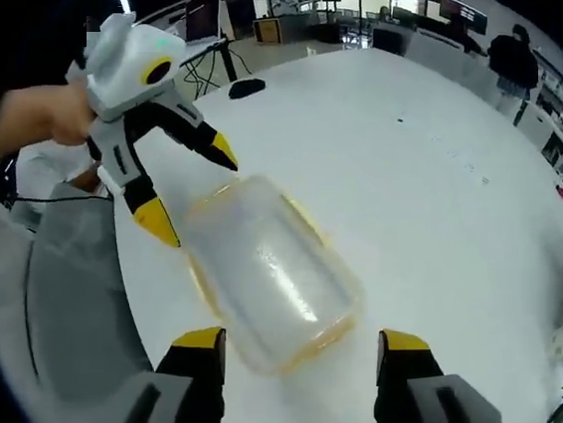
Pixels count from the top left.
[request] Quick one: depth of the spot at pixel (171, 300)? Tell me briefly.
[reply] 23 centimetres.
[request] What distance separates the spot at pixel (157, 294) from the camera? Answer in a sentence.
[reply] The depth is 24 centimetres.
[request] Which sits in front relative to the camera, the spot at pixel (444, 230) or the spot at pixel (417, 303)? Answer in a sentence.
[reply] It looks like the spot at pixel (417, 303) is nearer.
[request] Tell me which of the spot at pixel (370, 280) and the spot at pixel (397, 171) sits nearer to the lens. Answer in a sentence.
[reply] The spot at pixel (370, 280) is nearer.
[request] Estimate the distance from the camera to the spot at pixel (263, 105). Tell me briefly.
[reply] Around 44 centimetres.
